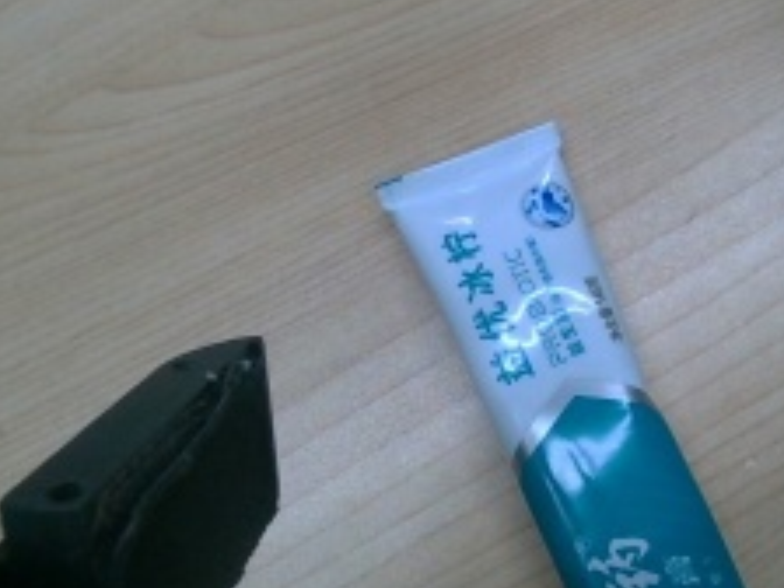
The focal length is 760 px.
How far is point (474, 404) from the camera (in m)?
0.182
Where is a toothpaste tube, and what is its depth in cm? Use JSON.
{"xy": [488, 215], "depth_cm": 17.7}
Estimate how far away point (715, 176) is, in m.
0.187
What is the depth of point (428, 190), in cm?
18.2
